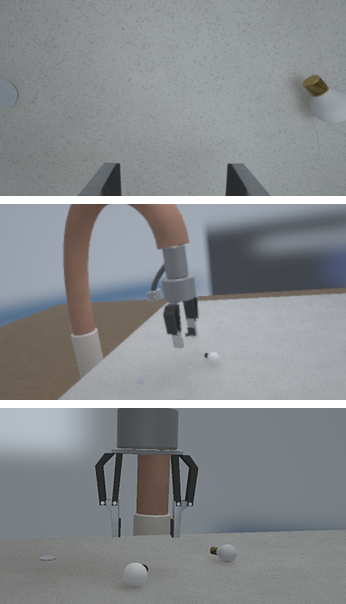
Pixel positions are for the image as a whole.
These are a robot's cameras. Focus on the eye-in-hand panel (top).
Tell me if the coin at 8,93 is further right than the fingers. No.
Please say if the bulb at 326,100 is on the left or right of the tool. Right.
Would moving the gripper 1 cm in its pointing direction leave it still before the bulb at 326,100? Yes.
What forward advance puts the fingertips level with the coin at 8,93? 4.0 cm.
